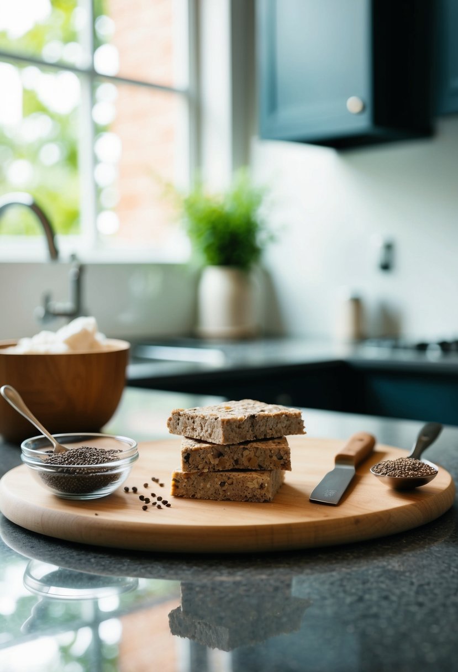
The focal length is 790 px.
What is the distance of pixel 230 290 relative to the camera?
3.47 m

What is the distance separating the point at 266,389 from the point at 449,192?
1164mm

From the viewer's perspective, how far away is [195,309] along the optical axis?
12.2ft

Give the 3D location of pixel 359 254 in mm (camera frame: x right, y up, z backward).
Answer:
(565, 351, -3395)

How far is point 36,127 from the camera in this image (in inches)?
131

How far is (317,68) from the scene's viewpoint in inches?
116

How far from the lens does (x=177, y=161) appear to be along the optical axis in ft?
12.5

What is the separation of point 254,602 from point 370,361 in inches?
82.0

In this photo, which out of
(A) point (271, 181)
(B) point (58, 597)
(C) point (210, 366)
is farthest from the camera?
(A) point (271, 181)

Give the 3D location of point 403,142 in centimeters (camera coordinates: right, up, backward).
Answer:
(71, 79, -320)

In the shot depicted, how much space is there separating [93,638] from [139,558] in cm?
18

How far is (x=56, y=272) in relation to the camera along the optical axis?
10.1 ft

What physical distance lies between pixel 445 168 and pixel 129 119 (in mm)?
1455

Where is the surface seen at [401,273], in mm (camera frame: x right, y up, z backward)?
(715, 259, -3256)

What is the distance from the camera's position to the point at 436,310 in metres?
3.15

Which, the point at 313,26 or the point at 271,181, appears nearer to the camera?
the point at 313,26

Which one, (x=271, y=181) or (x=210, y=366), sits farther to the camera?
(x=271, y=181)

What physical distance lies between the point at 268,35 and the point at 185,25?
754 mm

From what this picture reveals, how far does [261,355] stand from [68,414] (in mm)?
1628

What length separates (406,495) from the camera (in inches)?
33.1

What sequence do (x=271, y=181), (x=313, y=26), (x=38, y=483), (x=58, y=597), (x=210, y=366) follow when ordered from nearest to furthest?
(x=58, y=597) < (x=38, y=483) < (x=210, y=366) < (x=313, y=26) < (x=271, y=181)

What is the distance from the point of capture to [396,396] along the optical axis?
8.53 feet
